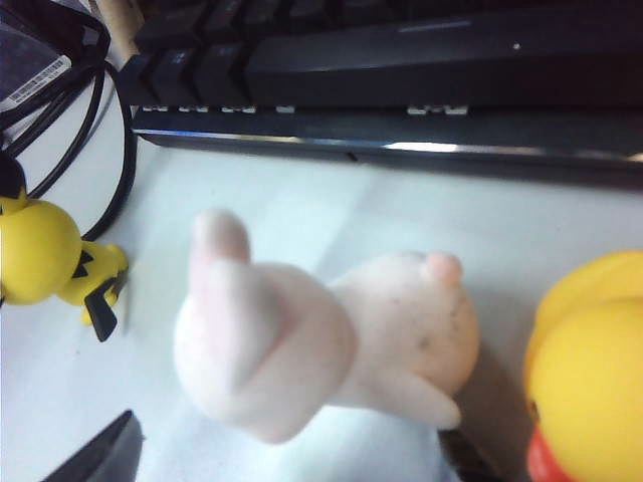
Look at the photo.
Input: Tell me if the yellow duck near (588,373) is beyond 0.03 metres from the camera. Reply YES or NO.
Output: YES
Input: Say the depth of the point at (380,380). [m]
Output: 0.087 metres
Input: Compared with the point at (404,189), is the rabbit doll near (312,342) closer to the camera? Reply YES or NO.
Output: YES
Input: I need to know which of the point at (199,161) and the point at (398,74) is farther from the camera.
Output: The point at (199,161)
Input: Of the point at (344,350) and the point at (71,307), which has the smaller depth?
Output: The point at (344,350)
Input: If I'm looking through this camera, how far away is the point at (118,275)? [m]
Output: 0.177 metres
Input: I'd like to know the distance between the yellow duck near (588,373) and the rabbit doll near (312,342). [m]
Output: 0.042 metres
